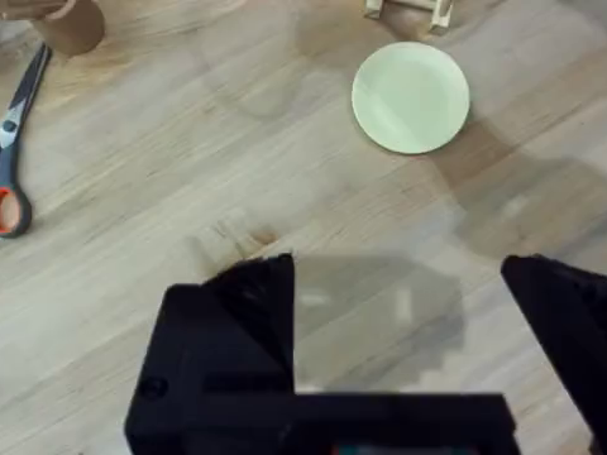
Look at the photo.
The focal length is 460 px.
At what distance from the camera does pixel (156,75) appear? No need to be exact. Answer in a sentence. From where the picture was taken, pixel (156,75) is about 46 centimetres away.
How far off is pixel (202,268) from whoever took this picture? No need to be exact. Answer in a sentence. The camera is separated from pixel (202,268) by 43 centimetres.
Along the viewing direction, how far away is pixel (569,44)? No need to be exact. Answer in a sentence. Seen from the camera, pixel (569,44) lies at a depth of 47 centimetres.
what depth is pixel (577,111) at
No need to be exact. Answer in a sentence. The depth of pixel (577,111) is 46 centimetres.
